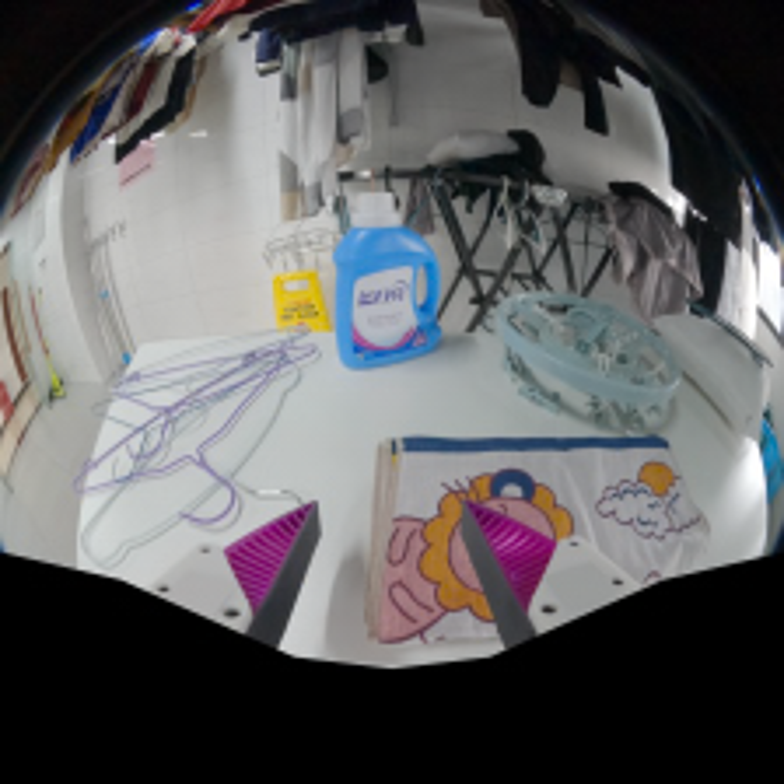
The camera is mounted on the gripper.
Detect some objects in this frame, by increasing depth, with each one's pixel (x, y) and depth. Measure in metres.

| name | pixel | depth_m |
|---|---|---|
| folded cartoon print cloth | [628, 498] | 0.212 |
| light blue plastic basket | [600, 362] | 0.324 |
| blue detergent bottle | [379, 323] | 0.386 |
| gray hanging garment | [418, 204] | 0.980 |
| yellow wet floor sign | [295, 295] | 1.300 |
| black folding drying rack | [488, 285] | 1.403 |

